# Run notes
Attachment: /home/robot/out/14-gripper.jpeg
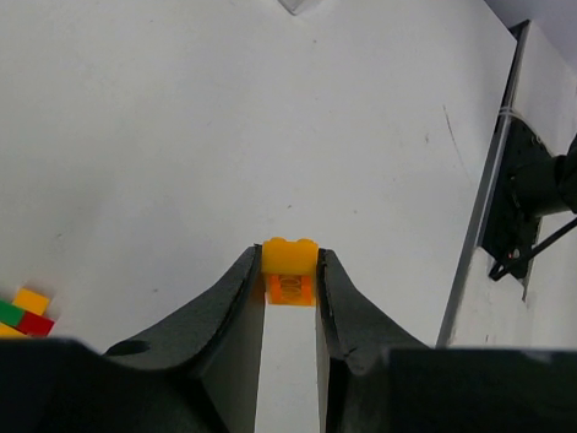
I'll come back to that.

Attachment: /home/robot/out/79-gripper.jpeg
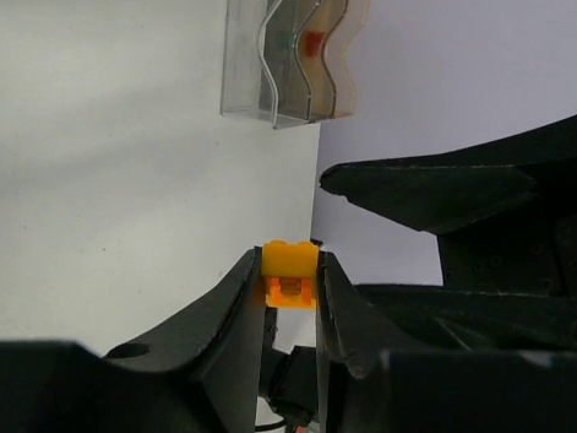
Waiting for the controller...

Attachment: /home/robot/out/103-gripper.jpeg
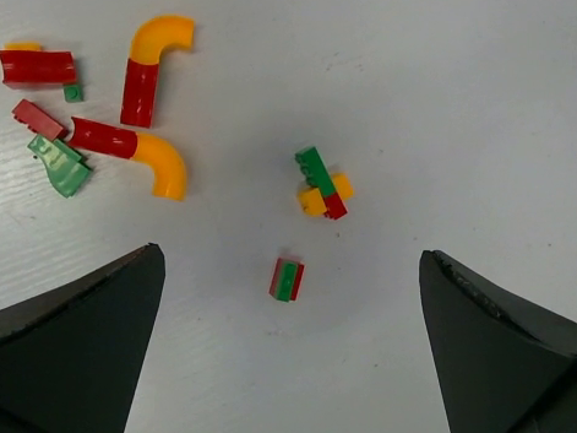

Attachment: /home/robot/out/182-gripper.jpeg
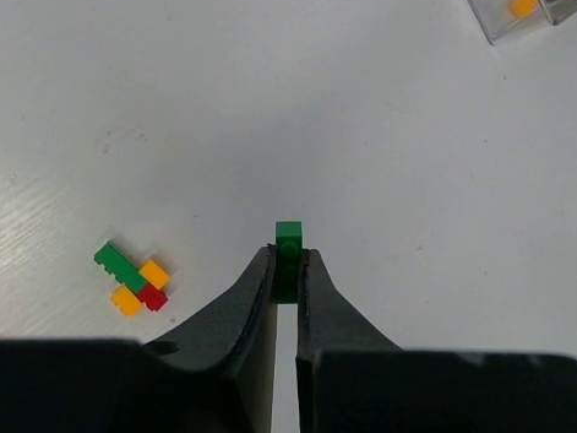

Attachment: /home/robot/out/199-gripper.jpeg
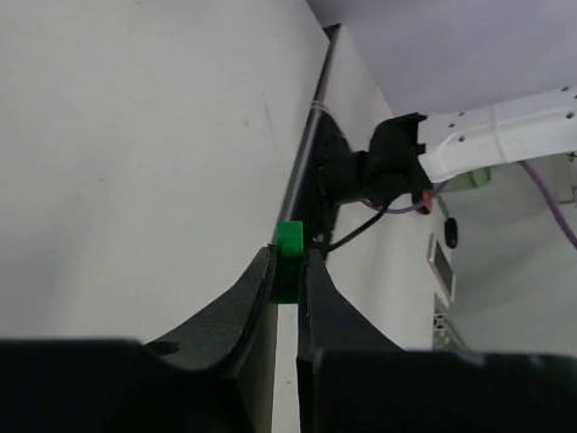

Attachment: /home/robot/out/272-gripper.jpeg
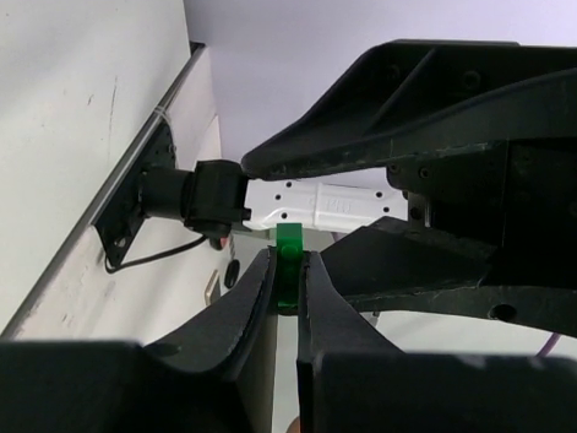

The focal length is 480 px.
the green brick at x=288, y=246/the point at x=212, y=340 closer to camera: the point at x=212, y=340
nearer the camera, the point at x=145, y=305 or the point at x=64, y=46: the point at x=64, y=46
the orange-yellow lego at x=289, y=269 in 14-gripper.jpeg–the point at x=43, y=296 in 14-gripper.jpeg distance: 22 centimeters
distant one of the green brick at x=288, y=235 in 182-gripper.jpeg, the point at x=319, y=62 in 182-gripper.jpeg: the point at x=319, y=62 in 182-gripper.jpeg
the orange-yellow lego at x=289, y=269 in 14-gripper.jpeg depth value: 12 centimeters
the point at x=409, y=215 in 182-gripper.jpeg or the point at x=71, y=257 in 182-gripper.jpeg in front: the point at x=71, y=257 in 182-gripper.jpeg
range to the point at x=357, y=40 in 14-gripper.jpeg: 47 centimeters
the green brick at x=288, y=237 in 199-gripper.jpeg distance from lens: 14 centimeters
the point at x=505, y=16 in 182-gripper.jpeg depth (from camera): 38 centimeters
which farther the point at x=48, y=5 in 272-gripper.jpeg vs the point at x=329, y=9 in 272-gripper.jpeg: the point at x=329, y=9 in 272-gripper.jpeg
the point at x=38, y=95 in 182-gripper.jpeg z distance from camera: 27 centimeters
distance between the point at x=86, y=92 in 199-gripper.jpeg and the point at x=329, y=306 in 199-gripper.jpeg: 32 centimeters
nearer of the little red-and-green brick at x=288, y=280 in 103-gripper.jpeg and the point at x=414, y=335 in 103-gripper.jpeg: the little red-and-green brick at x=288, y=280 in 103-gripper.jpeg
